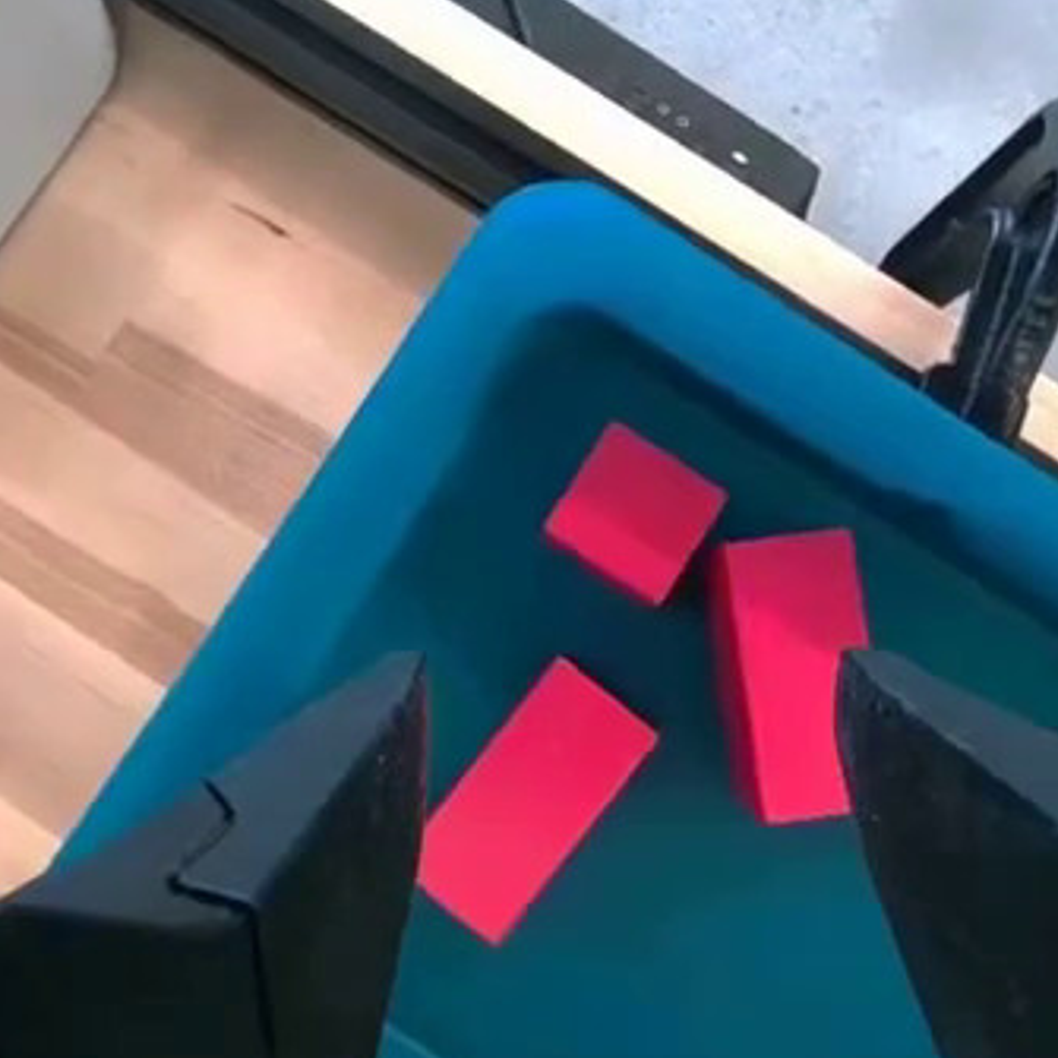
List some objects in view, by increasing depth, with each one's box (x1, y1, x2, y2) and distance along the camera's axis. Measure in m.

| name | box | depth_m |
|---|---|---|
| red block | [711, 531, 869, 824] | 0.223 |
| red block | [546, 423, 726, 606] | 0.227 |
| red block | [417, 657, 657, 944] | 0.232 |

